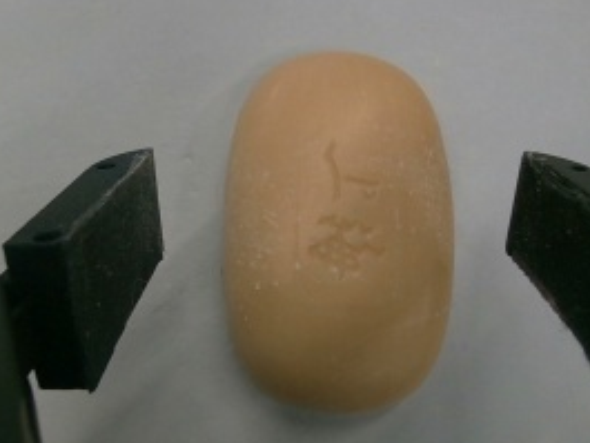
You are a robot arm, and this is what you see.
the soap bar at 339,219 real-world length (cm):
9
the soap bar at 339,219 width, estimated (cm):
6
